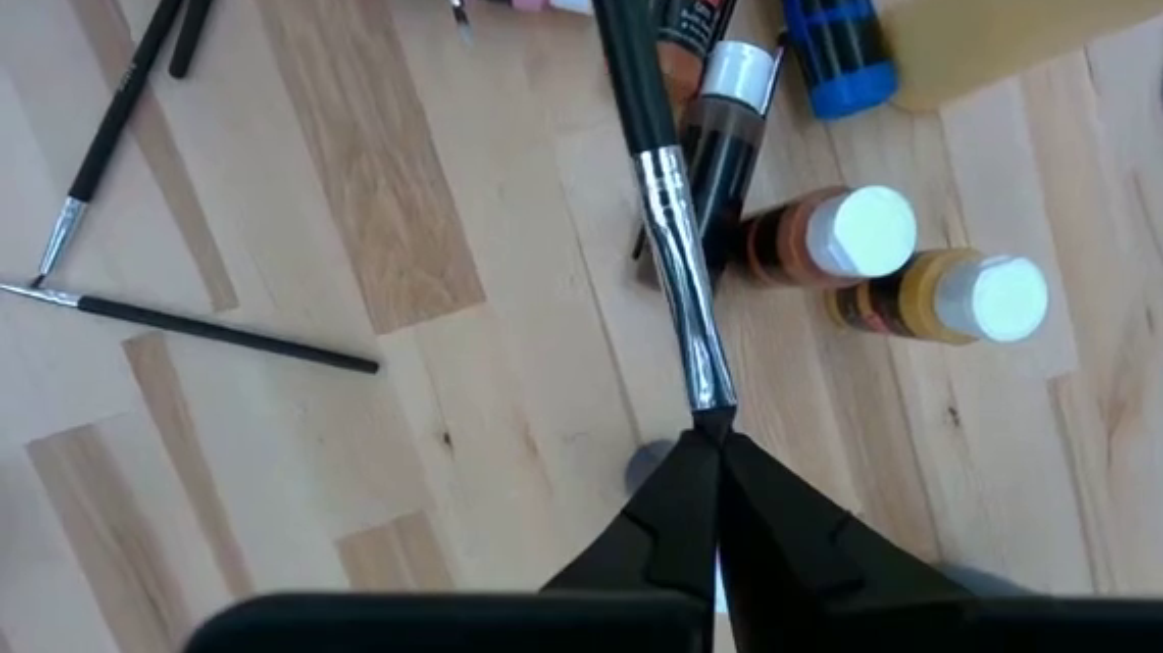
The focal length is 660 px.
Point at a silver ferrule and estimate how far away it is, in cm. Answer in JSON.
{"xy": [660, 166], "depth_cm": 9.6}
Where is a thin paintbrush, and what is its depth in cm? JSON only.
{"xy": [107, 309], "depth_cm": 24.3}
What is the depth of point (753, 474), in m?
0.09
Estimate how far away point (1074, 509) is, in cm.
33.4
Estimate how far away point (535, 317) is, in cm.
27.6
